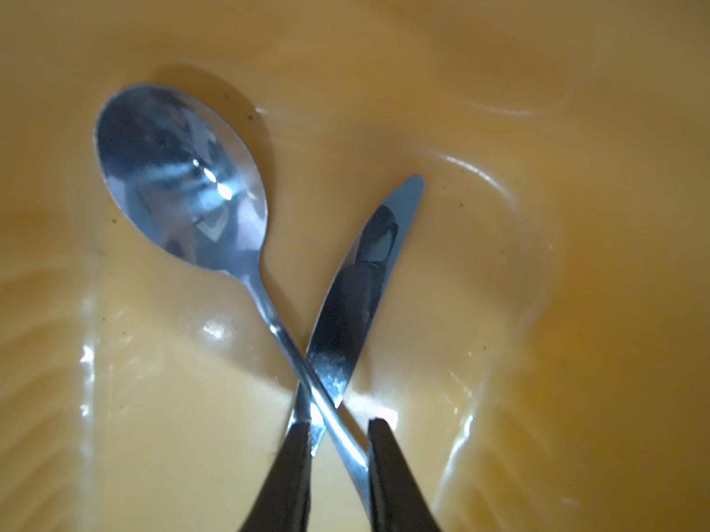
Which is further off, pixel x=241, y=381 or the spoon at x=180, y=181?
pixel x=241, y=381
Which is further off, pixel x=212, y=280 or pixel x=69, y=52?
pixel x=212, y=280
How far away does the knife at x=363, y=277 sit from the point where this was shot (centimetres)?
9.5
